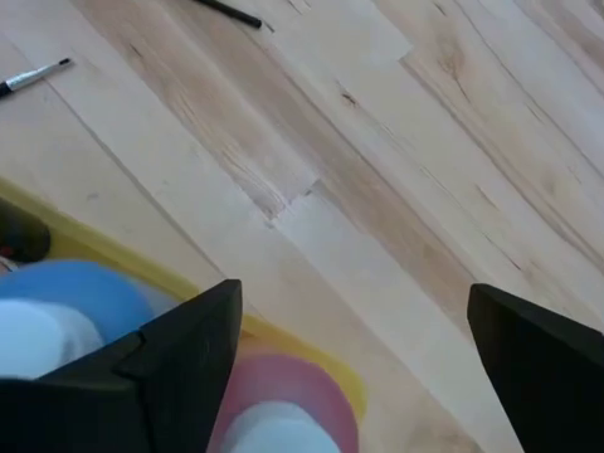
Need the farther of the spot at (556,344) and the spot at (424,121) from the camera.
The spot at (424,121).

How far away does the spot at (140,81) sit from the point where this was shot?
10.4 inches.

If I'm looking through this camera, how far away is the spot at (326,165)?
10.9 inches.

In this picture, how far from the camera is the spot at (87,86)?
10.2 inches.

